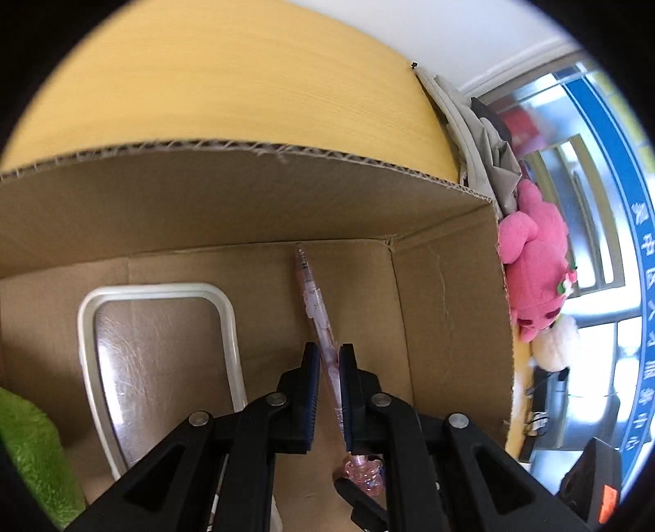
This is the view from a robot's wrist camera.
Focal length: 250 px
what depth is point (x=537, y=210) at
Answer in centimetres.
32.4 centimetres
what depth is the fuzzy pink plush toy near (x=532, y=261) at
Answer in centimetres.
26.7 centimetres
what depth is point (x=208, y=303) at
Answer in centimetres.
10.3 centimetres
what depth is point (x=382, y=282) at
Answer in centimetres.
16.7 centimetres
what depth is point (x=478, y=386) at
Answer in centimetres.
12.5 centimetres
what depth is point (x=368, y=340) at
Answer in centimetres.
15.3 centimetres
